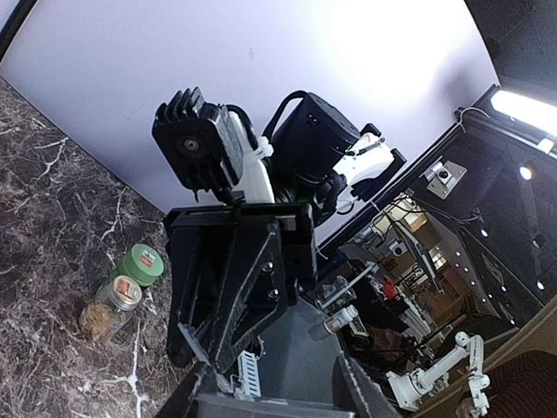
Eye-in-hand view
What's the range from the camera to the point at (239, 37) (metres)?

0.585 meters

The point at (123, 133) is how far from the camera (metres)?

0.633 meters

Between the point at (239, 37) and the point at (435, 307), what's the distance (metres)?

5.076 meters

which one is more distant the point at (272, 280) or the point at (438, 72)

The point at (438, 72)

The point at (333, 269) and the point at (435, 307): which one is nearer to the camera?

The point at (333, 269)

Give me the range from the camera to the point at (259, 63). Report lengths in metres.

0.620 meters

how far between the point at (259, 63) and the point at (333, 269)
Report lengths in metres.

0.618 meters

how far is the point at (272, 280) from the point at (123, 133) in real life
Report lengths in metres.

0.613 meters

